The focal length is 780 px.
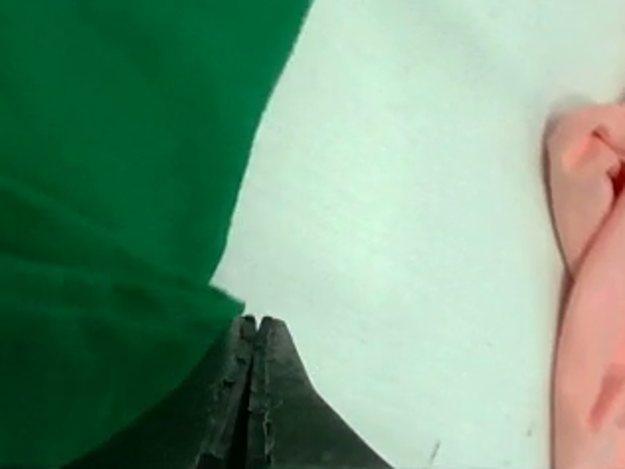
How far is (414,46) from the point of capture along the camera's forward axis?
0.777ft

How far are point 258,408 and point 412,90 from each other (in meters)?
0.159

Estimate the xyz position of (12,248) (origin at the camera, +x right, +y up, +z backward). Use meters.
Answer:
(-0.053, -0.002, -0.134)

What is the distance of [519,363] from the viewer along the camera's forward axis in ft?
0.968

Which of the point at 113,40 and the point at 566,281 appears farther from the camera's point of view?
the point at 566,281

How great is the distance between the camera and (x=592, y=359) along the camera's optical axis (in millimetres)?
315

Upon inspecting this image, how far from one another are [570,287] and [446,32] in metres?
0.128

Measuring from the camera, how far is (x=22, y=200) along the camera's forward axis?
134 millimetres

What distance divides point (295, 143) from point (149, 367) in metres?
0.076

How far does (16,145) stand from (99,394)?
0.160ft

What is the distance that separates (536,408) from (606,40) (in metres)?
0.154

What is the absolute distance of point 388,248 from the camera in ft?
0.769

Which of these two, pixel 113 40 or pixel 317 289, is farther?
pixel 317 289

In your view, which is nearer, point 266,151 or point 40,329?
point 40,329

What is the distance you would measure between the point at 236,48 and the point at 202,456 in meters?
0.109

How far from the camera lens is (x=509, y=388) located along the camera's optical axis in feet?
0.952

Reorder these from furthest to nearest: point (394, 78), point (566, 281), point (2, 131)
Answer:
point (566, 281), point (394, 78), point (2, 131)

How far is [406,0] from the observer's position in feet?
0.762

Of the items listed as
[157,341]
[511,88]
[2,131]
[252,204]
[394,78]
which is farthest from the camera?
[511,88]

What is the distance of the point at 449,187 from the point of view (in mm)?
255

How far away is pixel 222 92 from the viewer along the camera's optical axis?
0.554ft

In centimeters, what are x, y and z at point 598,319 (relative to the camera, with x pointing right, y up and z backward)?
(11.4, -3.4, -31.5)

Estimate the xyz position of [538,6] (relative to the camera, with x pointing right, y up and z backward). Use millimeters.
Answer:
(82, 83, -287)
